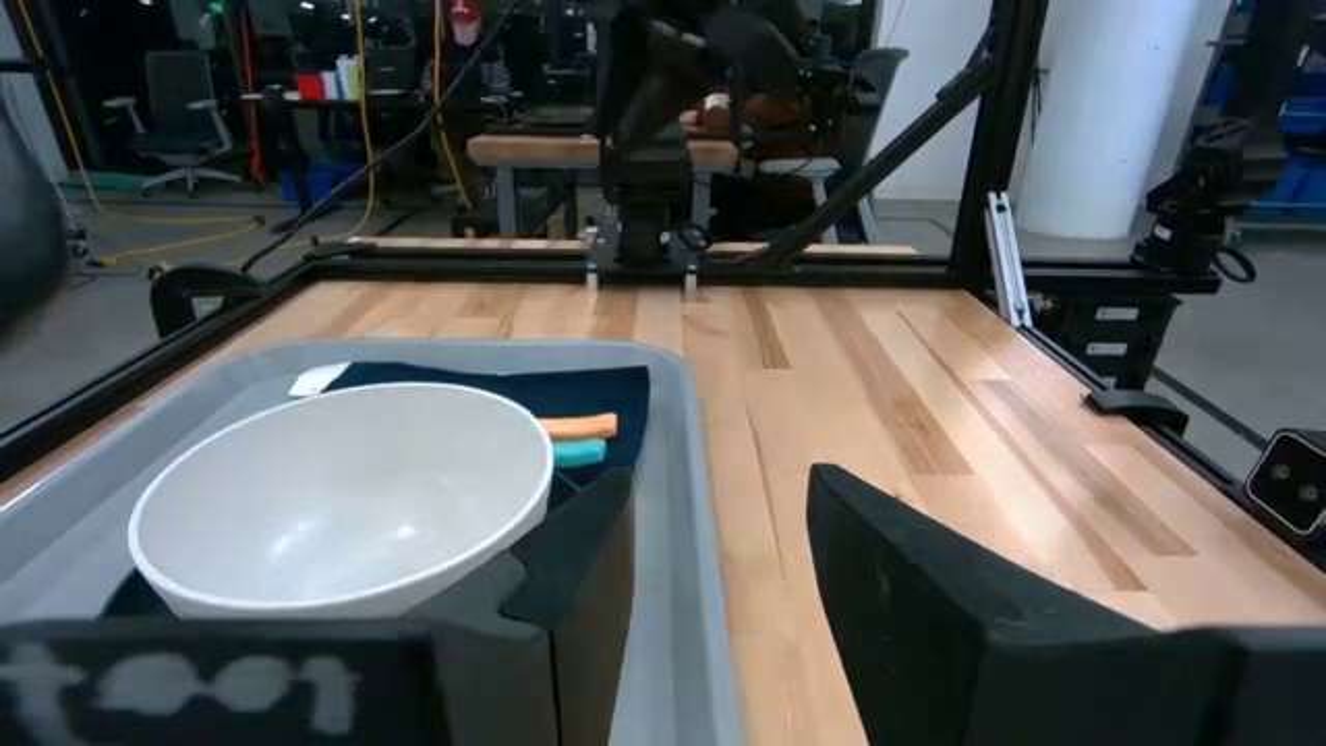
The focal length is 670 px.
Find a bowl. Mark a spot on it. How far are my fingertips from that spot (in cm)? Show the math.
Where the fingertips would meet: pixel (729, 497), depth ~ 11.0 cm
Bowl: pixel (334, 508), depth ~ 30.8 cm
Forward = object depth - fingertip depth = 30.8 - 11.0 = 19.8 cm
Right of the fingertips ~ -16.4 cm
Down from the fingertips ~ 4.0 cm
Straight-line distance = sqrt(forward**2 + right**2 + down**2) = sqrt(19.8**2 + (-16.4)**2 + 4.0**2) = 26.0 cm
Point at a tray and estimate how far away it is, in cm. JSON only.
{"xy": [67, 562], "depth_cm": 32.8}
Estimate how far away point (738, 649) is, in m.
0.292
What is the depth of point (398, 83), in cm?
372.7
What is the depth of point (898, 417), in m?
0.484
